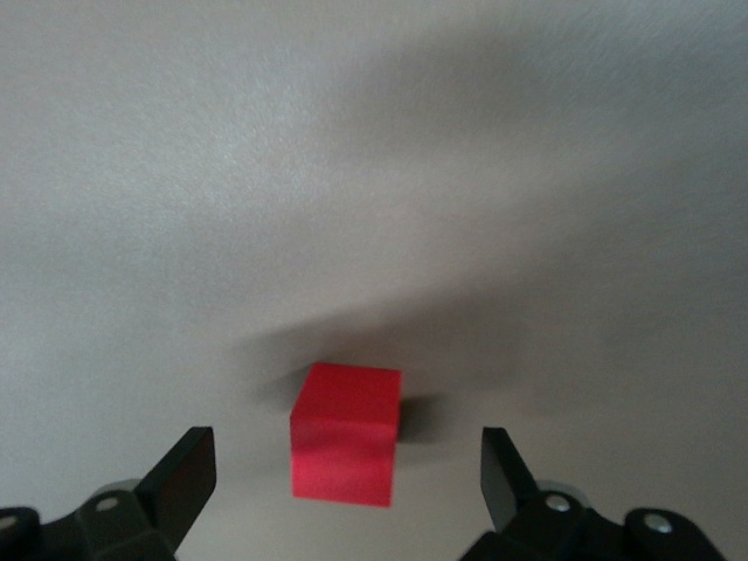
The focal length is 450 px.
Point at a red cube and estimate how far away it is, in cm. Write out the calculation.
Pixel: (346, 409)
Endpoints: (336, 501), (349, 366)
Span in the image = √((349 − 336)² + (501 − 366)²) = 136 px
Physical span ≈ 4.6 cm
Distance from the camera = focal length × physical span ÷ span in the image = 450 × 4.6 ÷ 136 = 15.2 cm
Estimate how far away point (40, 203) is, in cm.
16.7
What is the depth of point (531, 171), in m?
0.144
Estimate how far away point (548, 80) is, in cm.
13.6
